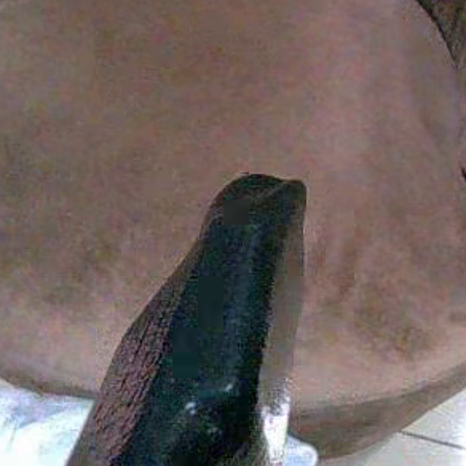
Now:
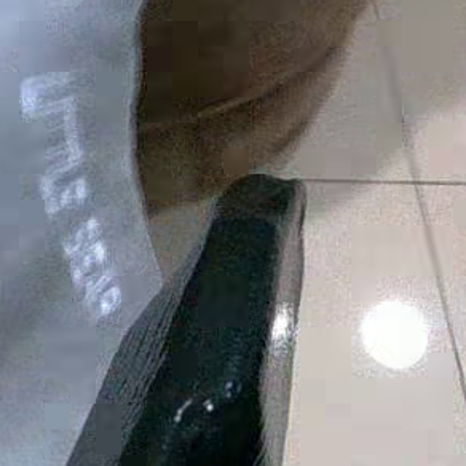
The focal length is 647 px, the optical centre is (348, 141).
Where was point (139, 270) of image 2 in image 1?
out of view
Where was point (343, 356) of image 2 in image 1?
out of view
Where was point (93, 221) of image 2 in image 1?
out of view
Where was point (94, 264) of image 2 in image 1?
out of view
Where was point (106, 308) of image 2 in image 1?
out of view
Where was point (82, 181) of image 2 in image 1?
out of view
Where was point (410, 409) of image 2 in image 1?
out of view
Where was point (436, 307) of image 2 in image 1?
out of view
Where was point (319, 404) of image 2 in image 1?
out of view
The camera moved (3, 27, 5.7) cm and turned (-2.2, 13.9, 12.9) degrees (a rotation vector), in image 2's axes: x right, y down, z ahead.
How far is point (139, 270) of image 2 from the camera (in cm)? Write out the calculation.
Match in image 1: out of view, so can't triangulate
Estimated depth ≈ 39.3 cm
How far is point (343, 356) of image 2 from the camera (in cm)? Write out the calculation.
Match in image 1: out of view, so can't triangulate
Estimated depth ≈ 62.3 cm
